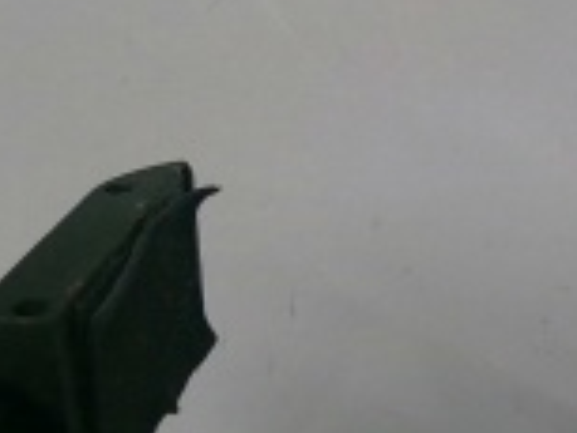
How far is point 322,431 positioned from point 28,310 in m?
0.07

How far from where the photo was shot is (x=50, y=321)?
0.227 ft

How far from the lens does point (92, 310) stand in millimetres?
73

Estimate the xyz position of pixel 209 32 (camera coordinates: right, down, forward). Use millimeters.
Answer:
(-18, -45, 202)

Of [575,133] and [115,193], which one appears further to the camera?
[575,133]

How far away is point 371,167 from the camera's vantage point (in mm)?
163

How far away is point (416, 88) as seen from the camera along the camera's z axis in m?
0.17

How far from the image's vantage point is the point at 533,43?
17.4cm

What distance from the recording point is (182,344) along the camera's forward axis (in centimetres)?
9.5

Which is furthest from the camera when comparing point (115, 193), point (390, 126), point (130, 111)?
point (130, 111)

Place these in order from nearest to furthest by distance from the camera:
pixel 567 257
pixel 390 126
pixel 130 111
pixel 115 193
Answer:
pixel 115 193, pixel 567 257, pixel 390 126, pixel 130 111

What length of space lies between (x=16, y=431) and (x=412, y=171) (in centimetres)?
10.3

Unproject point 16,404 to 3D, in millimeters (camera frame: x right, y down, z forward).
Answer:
(-22, 16, 72)

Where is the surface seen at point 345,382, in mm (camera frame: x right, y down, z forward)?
(10, 27, 135)

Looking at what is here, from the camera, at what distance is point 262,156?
0.17 m

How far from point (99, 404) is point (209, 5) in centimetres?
15.3

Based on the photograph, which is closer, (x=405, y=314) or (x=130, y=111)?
(x=405, y=314)

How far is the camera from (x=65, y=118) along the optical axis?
19.4 centimetres

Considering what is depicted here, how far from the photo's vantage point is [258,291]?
0.496 ft

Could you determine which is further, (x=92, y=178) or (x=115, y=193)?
(x=92, y=178)

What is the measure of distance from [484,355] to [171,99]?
9.6 centimetres

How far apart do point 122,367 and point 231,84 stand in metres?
0.12

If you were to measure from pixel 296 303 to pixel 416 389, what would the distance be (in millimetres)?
28
